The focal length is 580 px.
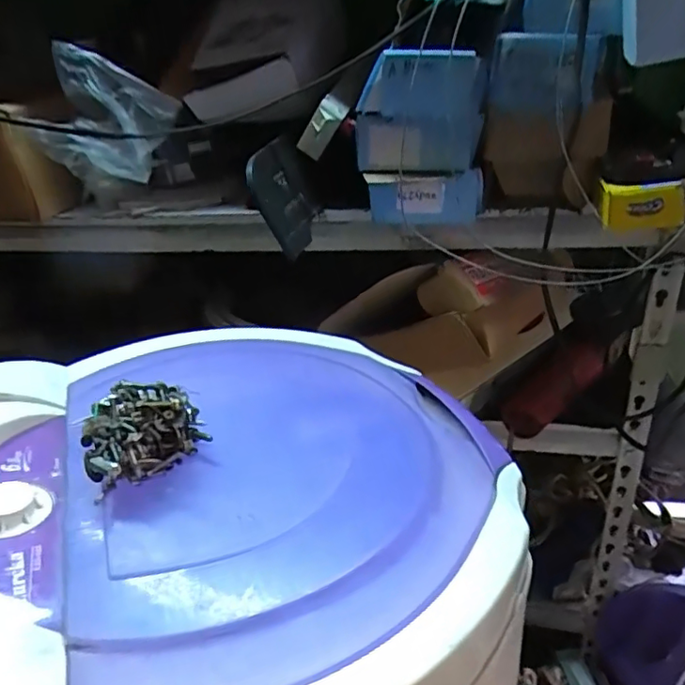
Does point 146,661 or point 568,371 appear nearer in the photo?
point 146,661

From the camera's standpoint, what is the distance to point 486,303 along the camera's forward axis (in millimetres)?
651

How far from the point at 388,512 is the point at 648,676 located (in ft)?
2.509

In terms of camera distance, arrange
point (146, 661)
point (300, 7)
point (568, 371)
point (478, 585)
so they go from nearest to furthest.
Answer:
point (146, 661), point (478, 585), point (300, 7), point (568, 371)

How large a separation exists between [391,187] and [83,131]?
0.335m

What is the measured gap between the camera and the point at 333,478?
0.379 meters

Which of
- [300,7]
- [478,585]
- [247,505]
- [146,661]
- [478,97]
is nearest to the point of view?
[146,661]

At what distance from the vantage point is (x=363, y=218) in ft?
2.163

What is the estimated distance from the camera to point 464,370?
2.204 ft

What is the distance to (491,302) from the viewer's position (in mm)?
648

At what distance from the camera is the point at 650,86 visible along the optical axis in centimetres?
68.3

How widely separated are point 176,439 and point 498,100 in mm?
436

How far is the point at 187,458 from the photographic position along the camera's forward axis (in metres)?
0.383

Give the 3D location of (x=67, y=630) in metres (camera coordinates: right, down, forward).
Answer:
(-0.138, 0.144, 0.290)

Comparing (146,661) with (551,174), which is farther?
(551,174)

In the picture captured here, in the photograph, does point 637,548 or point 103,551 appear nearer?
point 103,551

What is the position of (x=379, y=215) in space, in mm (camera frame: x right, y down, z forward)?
(41, -141, 643)

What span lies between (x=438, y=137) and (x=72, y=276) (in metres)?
0.548

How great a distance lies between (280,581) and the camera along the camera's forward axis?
0.309m

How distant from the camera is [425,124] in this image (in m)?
0.577

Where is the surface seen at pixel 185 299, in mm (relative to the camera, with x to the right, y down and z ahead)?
(-228, -63, 841)

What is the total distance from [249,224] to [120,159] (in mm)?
158

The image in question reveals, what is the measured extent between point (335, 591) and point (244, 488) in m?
0.091
